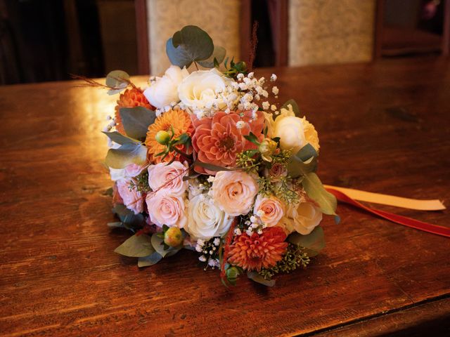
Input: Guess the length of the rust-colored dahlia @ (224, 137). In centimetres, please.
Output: 9.2 cm
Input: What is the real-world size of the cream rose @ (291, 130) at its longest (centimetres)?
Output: 7.7 cm
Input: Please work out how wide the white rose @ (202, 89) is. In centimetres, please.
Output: 6.7 cm
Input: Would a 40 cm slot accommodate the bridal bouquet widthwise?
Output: yep
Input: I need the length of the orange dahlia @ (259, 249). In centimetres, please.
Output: 7.5 cm
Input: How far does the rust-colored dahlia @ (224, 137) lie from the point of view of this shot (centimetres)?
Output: 91.9 cm
